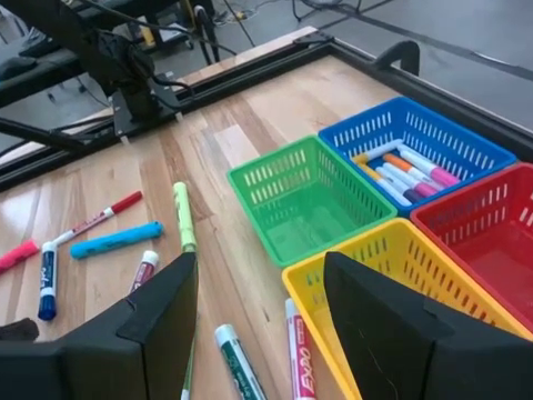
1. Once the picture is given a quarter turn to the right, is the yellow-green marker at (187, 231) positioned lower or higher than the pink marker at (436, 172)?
higher
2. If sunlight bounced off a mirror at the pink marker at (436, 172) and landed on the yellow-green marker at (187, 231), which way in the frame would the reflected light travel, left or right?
left
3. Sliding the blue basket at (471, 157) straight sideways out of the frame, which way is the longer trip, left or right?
left
